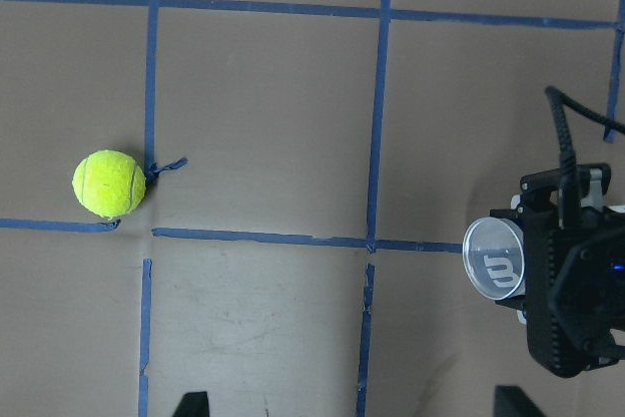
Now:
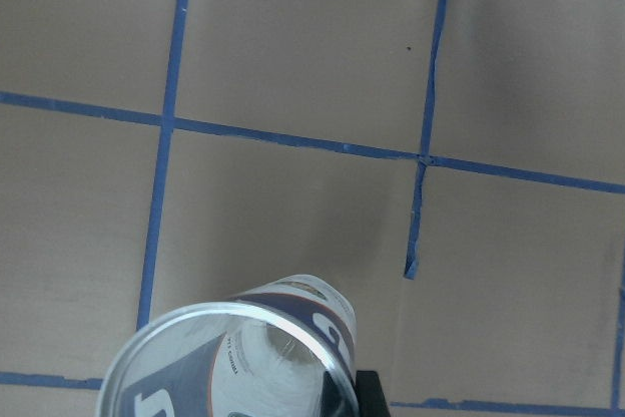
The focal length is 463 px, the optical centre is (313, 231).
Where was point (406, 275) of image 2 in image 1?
[605, 139]
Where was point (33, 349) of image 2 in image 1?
[287, 215]
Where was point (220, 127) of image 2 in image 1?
[430, 14]
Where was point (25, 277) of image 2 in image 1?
[278, 156]
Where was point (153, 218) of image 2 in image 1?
[376, 99]
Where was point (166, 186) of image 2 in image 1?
[386, 71]
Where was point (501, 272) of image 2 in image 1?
out of view
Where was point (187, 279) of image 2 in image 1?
[407, 151]
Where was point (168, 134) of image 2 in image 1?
[386, 24]
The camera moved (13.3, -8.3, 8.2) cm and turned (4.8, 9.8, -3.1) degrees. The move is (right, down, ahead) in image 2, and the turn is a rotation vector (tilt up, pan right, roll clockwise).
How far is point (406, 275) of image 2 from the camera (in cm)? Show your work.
In image 1: (605, 139)
Lens distortion: small
Without the rotation = (605, 139) rotated by (-4.8, -9.8, 3.1) degrees = (505, 197)
Shift in x = 505 - 406 = 99 px
Pixels from centre = 505 - 313 = 192 px
Depth = (focal length * move right - pixels from centre * move ahead) / shift = (463 * 13.3 - 192 * 8.2) / 99 = (6157.9 - 1574.4) / 99 = 4583.5 / 99 = 46.3 cm
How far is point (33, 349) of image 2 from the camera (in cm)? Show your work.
In image 1: (287, 215)
Lens distortion: small
Without the rotation = (287, 215) rotated by (-4.8, -9.8, 3.1) degrees = (206, 250)
Shift in x = 206 - 33 = 173 px
Pixels from centre = 206 - 313 = -107 px
Depth = (focal length * move right - pixels from centre * move ahead) / shift = (463 * 13.3 - (-107) * 8.2) / 173 = (6157.9 - (-877.4)) / 173 = 7035.3 / 173 = 40.7 cm
